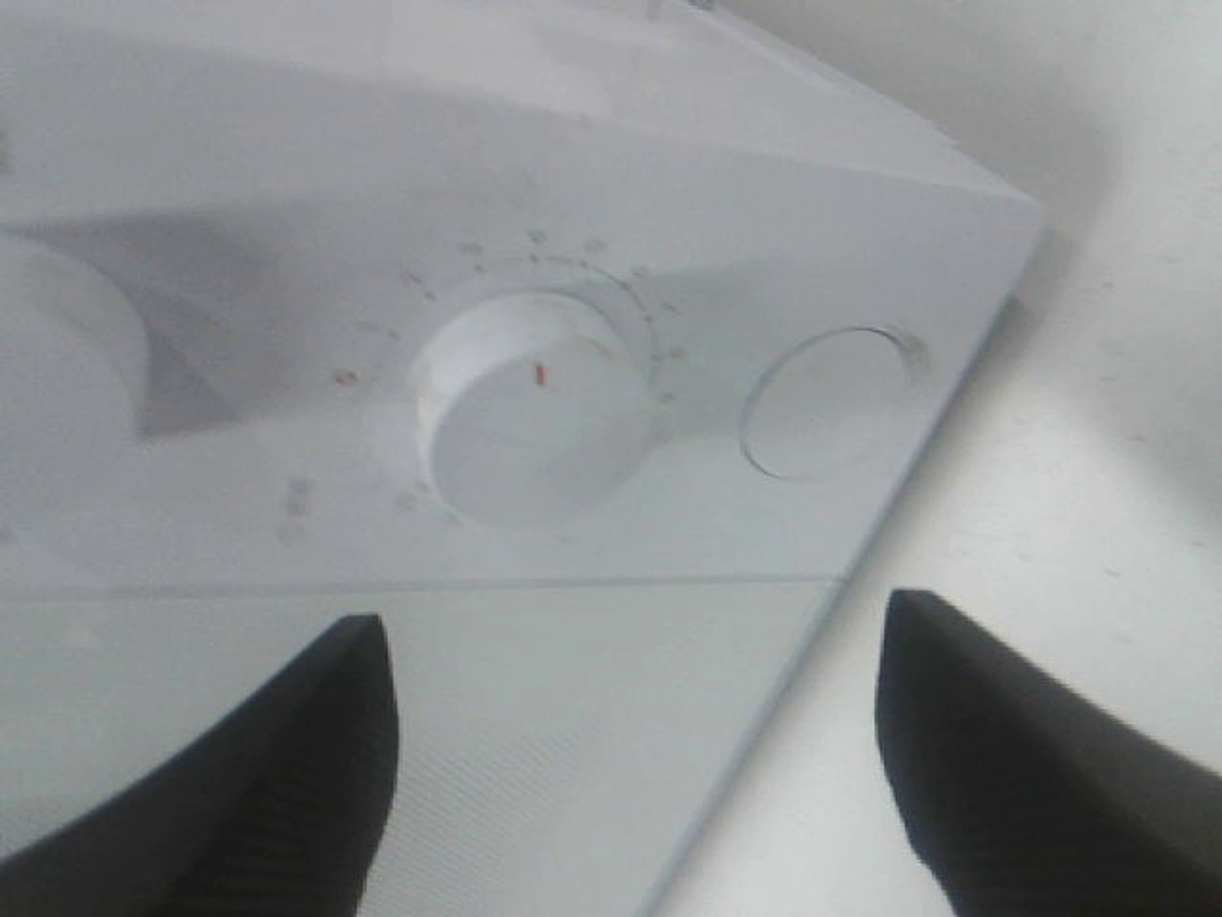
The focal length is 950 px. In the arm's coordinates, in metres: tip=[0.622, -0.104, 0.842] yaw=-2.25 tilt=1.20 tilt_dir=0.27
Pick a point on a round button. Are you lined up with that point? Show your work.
Round button: pixel (835, 402)
Going straight down, the gripper lands at: (1154, 661)
Gap right in the image ≈ -0.030 m
Gap up in the image ≈ 0.048 m
Image right, in the arm's axes = (cos(yaw), sin(yaw)) = (cos(-2.25), sin(-2.25)) = (-0.628, -0.778)
Image up, in the arm's axes = (-sin(yaw), cos(yaw)) = (0.778, -0.628)
Move = gap right * image right + gap up * image up = -0.030 * (-0.628, -0.778) + 0.048 * (0.778, -0.628) = (0.056, -0.007) m
Goal = tip + move = (0.622, -0.104) + (0.056, -0.007) = (0.678, -0.111) m
Distance to move = sqrt(0.056^2 + (-0.007)^2) = 0.056 m
Lined up (within 0.02 m)? 0.056 >= 0.02, so no
